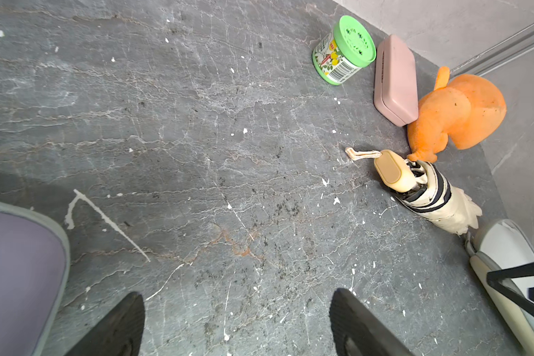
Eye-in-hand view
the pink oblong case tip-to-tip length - 16 cm
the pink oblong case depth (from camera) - 39 cm
